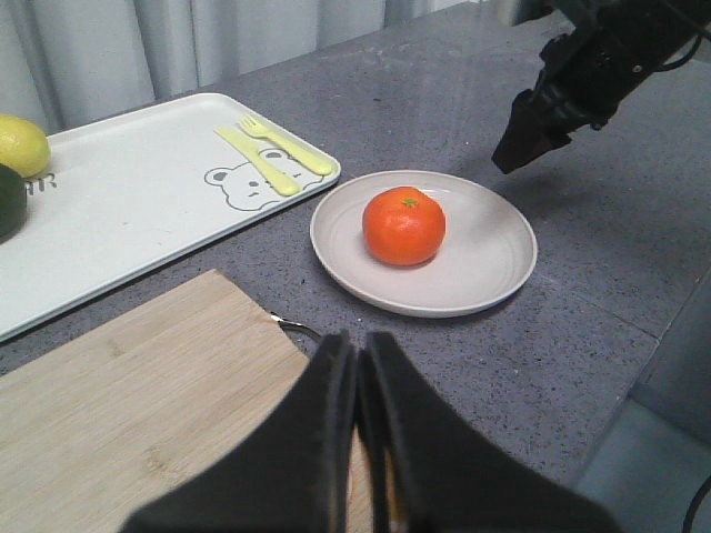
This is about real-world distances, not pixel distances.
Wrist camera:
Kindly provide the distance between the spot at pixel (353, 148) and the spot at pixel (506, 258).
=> My estimate is 10 in.
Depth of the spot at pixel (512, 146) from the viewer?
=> Approximately 18 in.
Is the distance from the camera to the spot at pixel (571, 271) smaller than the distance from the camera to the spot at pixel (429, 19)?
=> yes
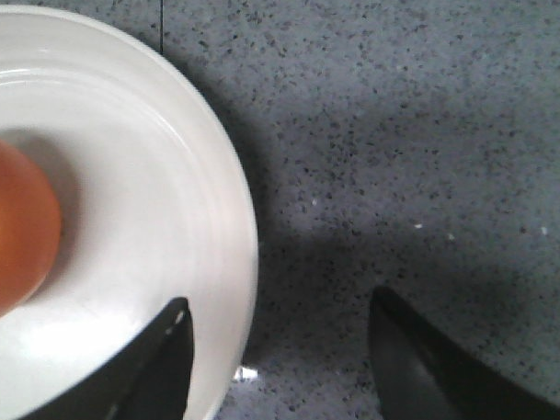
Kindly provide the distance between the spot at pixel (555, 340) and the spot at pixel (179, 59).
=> My estimate is 8 in.
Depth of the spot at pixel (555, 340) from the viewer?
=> Approximately 7 in.
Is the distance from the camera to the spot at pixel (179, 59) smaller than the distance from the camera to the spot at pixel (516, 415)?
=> no
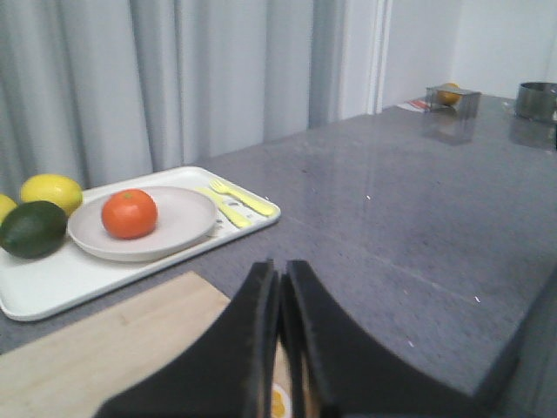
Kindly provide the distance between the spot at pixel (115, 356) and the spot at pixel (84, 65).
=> My estimate is 20 in.
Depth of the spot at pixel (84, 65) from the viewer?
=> Approximately 28 in.
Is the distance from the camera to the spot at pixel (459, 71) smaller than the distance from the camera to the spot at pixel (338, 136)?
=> no
